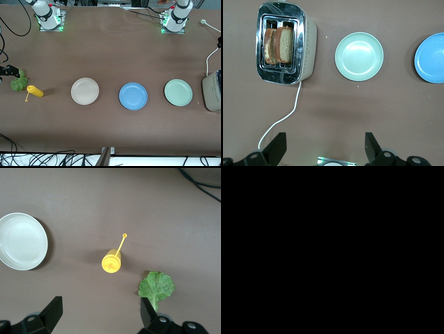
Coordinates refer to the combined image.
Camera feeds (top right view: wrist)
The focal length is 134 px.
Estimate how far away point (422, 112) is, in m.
0.598
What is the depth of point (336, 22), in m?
0.556
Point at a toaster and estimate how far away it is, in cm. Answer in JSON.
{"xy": [309, 45], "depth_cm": 47.2}
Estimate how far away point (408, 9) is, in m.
0.526
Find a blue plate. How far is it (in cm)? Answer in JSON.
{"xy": [432, 58], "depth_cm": 54.3}
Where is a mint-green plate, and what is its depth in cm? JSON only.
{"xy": [359, 56], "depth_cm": 56.9}
